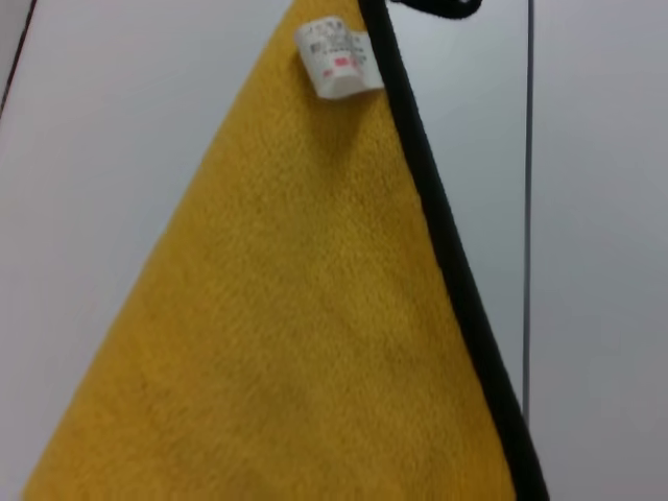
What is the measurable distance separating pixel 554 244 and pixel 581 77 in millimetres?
117

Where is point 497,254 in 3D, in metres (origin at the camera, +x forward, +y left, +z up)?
(0.407, -0.109, -0.001)

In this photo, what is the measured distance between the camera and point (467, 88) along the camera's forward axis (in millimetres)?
433

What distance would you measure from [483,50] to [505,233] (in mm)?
130

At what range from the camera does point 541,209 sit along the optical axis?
0.41 metres

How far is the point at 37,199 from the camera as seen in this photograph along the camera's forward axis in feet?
1.53

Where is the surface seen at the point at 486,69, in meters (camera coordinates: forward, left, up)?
(0.435, -0.109, 0.125)

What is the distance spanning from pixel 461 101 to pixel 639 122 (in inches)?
4.55

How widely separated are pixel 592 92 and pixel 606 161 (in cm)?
4.8

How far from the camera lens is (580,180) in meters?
0.41

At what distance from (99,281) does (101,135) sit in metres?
0.11

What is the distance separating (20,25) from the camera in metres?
0.52

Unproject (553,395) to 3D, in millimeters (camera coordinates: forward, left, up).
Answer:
(394, -139, -87)

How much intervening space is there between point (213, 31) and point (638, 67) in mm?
303

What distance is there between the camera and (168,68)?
0.49 meters

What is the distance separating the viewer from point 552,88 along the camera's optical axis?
42.9 centimetres

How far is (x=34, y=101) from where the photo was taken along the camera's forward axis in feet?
1.62

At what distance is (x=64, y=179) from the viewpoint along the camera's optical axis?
47.1 centimetres
